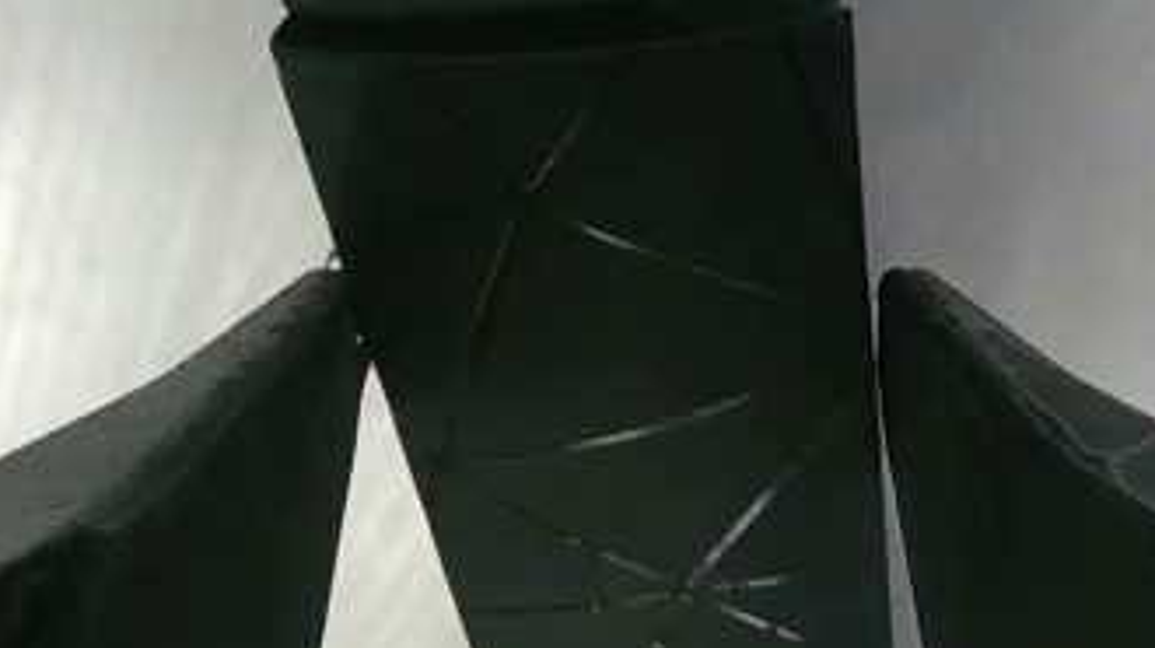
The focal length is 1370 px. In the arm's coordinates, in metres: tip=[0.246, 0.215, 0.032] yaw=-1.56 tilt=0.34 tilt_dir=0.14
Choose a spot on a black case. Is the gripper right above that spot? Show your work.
Black case: at (603, 453)
Going straight down, the gripper lands at: (620, 295)
Error right in the image: about -0.001 m
Error up in the image: about -0.013 m
Image right, in the arm's axes = (cos(yaw), sin(yaw)) = (cos(-1.56), sin(-1.56)) = (0.011, -1.000)
Image up, in the arm's axes = (-sin(yaw), cos(yaw)) = (1.000, 0.011)
Move = error right * image right + error up * image up = -0.001 * (0.011, -1.000) + (-0.013) * (1.000, 0.011) = (-0.013, 0.001) m
Target = tip + move = (0.246, 0.215) + (-0.013, 0.001) = (0.233, 0.216) m
Distance to move = sqrt((-0.013)^2 + 0.001^2) = 0.013 m
Lined up (within 0.02 m)? 0.013 < 0.02, so yes
